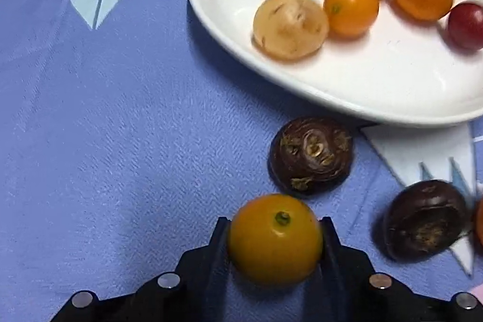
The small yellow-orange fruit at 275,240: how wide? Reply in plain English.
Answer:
Maybe 3.5 centimetres.
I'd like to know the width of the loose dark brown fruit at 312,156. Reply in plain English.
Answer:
4.0 centimetres wide.
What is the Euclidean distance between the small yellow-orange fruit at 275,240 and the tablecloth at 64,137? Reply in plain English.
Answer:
It comes to 15.2 centimetres.
